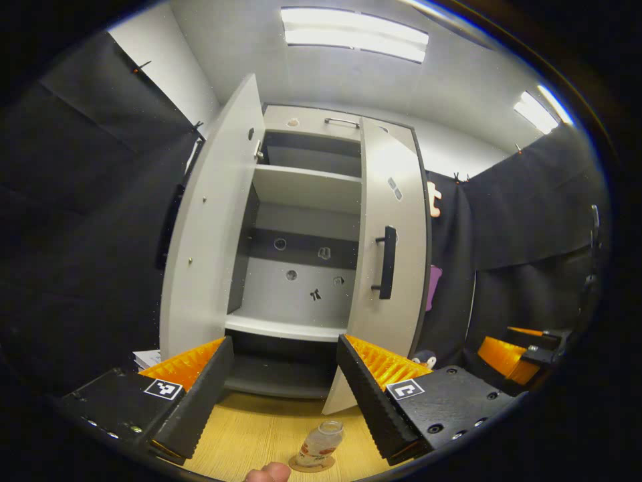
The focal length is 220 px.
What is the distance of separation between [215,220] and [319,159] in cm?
48.7

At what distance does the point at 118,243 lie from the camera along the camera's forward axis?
51.0 centimetres

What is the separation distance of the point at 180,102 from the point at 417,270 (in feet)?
5.583

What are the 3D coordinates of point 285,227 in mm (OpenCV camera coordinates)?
(-117, -50, 705)

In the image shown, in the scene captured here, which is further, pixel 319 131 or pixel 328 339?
pixel 319 131

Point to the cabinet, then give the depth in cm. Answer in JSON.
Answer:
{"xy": [302, 220], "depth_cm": 71.8}

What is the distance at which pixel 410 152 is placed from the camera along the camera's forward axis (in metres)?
0.549

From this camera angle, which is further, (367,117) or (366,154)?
(367,117)

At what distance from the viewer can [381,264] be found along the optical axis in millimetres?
417

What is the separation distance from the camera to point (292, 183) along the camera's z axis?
0.566 meters

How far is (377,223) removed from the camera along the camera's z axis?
0.426 metres

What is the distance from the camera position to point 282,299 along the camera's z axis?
0.669 meters

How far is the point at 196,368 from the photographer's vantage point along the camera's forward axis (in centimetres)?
8.3

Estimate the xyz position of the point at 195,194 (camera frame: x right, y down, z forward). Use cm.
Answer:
(-14.9, -6.5, 22.0)

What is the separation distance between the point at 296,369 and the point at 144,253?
77.4 cm

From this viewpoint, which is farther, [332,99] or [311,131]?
[332,99]

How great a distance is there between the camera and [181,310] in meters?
0.207

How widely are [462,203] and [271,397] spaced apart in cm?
143.7

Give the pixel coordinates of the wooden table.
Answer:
(255,435)

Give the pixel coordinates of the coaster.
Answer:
[328, 465]
